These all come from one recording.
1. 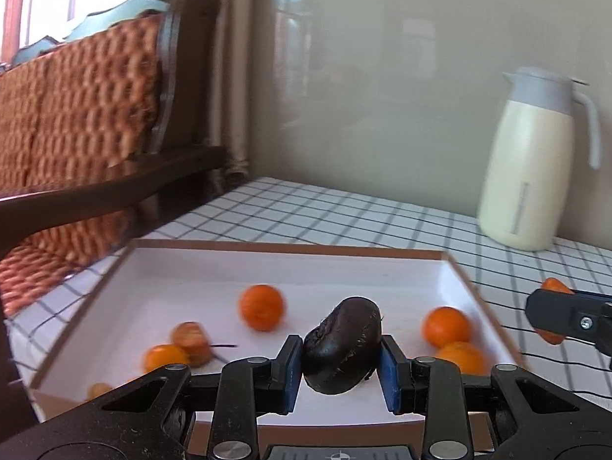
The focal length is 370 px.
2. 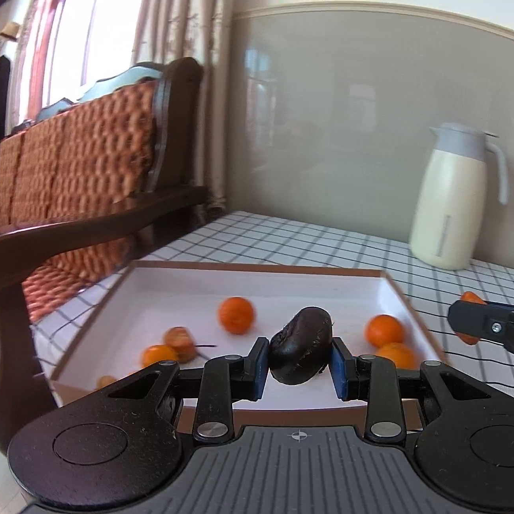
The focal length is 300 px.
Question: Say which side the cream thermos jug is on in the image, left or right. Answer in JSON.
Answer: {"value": "right"}

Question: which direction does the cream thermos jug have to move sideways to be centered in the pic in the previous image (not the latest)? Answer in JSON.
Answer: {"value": "left"}

